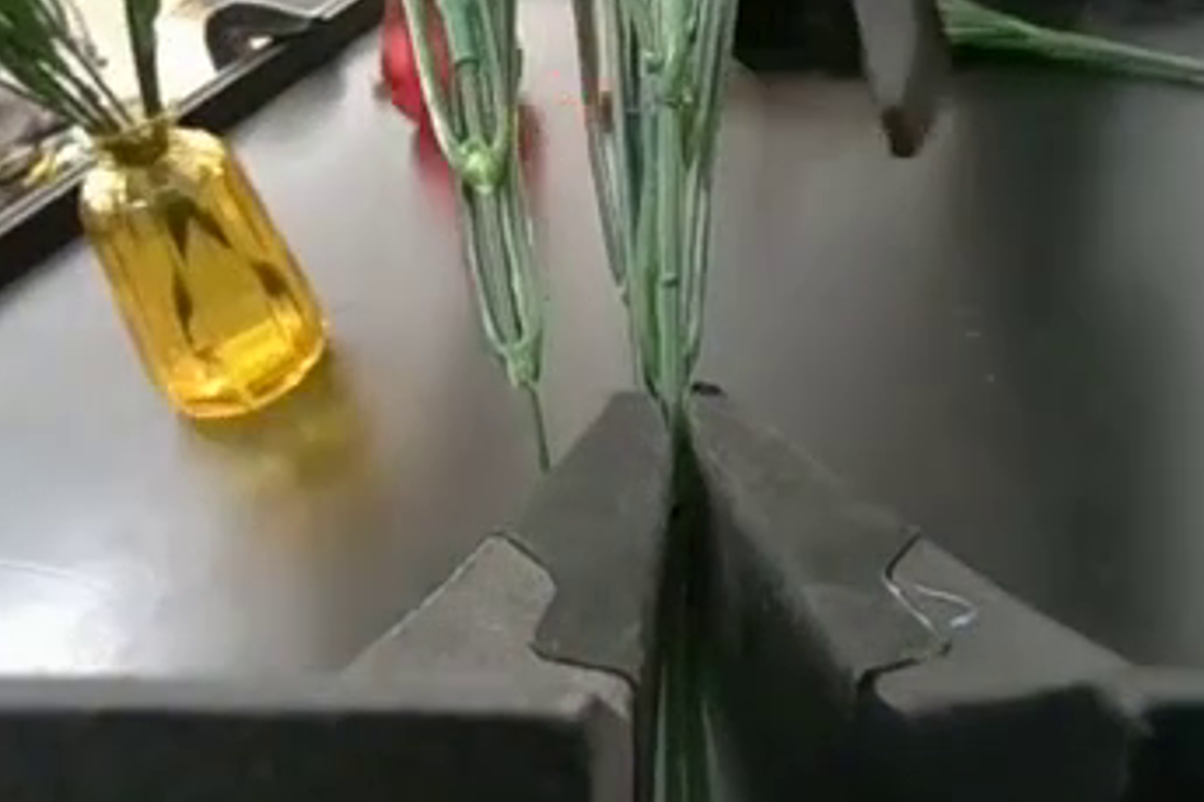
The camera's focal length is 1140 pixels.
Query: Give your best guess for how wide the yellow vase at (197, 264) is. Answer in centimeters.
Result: Probably around 5.7 centimeters.
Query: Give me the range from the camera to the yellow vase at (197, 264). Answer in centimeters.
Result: I'd say 38.3 centimeters.
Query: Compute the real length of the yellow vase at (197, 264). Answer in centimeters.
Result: 10.4 centimeters, roughly.
